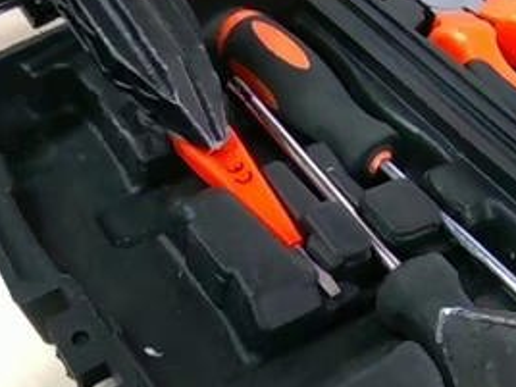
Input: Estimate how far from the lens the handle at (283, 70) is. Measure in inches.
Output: 10 inches.
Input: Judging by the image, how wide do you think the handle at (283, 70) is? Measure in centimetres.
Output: 2 centimetres.
